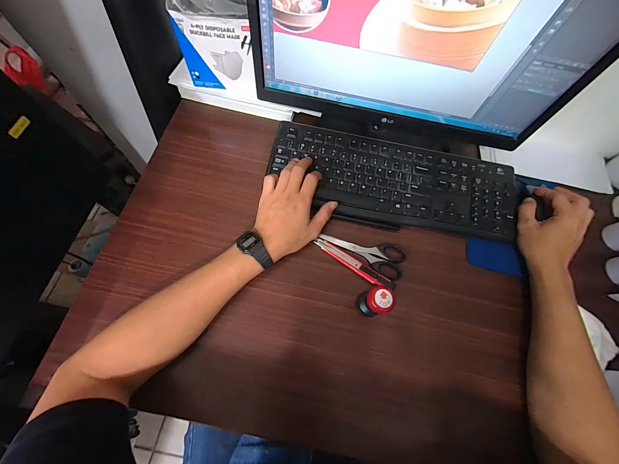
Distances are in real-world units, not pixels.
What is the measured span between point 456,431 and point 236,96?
0.649 meters

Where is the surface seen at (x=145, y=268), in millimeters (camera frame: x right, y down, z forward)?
(-249, 56, 395)

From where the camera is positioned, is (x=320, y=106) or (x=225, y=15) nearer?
(x=225, y=15)

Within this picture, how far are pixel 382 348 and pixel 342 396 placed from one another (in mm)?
89

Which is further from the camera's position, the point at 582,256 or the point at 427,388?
the point at 582,256

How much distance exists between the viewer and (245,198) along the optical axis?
17.75 inches

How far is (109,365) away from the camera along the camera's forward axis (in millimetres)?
287

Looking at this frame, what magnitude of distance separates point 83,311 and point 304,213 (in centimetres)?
34.6

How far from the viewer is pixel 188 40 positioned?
39.5 cm

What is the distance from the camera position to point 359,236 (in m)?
0.441

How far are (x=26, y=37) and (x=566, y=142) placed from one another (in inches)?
44.53

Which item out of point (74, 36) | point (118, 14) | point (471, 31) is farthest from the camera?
point (74, 36)

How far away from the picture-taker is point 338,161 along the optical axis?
1.512ft

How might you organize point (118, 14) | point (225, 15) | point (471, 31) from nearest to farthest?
point (471, 31)
point (225, 15)
point (118, 14)

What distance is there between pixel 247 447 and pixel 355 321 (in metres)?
0.295

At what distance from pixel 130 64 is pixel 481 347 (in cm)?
75.1

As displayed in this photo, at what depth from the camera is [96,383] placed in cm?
27.7

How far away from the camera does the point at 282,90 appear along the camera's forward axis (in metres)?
0.415

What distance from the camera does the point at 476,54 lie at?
321 millimetres

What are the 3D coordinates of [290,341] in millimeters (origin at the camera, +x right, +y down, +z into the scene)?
(-29, 162, 384)

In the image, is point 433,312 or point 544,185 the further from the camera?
point 544,185

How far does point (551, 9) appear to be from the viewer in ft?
0.899

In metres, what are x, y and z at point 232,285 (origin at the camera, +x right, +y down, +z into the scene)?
(-0.105, 0.073, 0.355)
